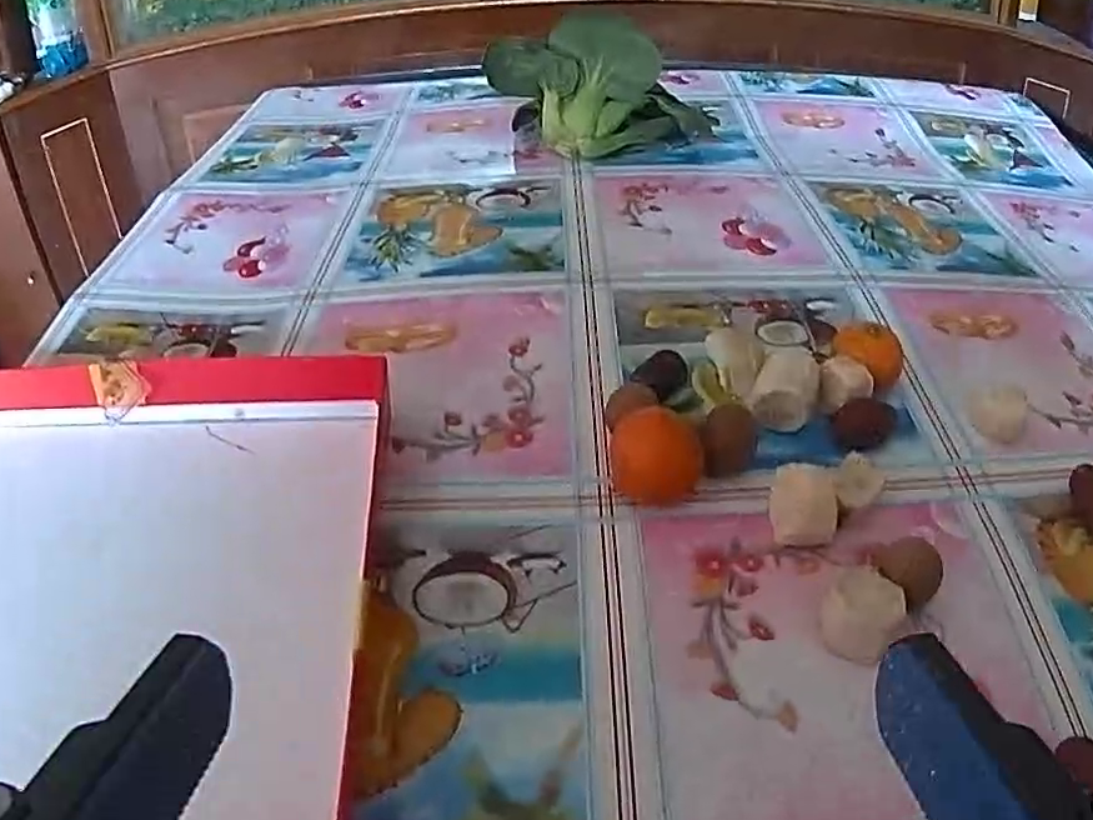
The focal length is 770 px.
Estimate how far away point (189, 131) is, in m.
1.273
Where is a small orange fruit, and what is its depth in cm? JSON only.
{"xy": [652, 450], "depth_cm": 25.2}
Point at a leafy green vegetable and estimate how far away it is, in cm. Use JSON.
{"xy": [596, 71], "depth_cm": 47.2}
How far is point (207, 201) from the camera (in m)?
0.472
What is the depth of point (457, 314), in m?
0.362
